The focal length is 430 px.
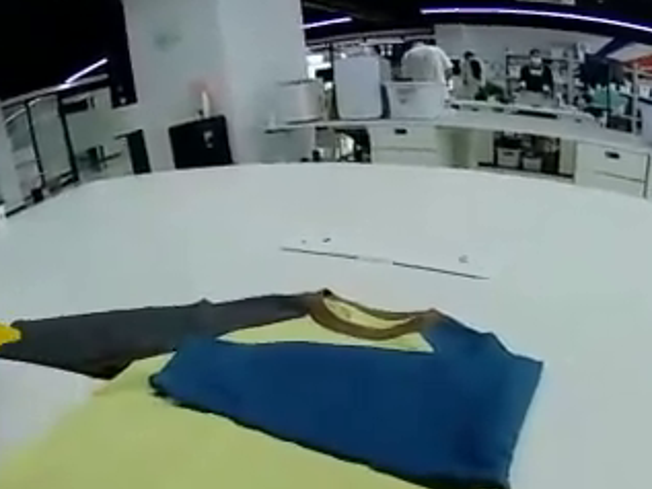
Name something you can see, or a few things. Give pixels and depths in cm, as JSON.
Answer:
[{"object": "white counter", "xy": [624, 290], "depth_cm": 44.3}]

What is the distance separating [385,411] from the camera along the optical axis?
29.0 cm

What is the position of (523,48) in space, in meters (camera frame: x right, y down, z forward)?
(3.004, -3.240, 5.838)

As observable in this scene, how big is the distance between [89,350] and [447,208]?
0.613 meters

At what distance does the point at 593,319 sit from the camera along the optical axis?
1.278ft

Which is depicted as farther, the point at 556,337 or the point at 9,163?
the point at 9,163

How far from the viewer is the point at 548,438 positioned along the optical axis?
25.2cm

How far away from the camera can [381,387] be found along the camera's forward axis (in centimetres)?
31.7

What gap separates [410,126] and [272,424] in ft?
7.513

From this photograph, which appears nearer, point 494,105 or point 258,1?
point 258,1

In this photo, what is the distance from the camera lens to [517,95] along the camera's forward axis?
5110 mm

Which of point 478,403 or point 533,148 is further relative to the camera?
point 533,148

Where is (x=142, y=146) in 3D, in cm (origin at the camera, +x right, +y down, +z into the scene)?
(-147.2, -86.6, 330.8)

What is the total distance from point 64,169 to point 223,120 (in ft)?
13.848

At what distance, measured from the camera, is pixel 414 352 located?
357 millimetres

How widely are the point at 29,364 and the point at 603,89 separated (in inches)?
249.53

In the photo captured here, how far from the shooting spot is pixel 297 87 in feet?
8.788

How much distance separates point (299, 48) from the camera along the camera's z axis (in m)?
3.332
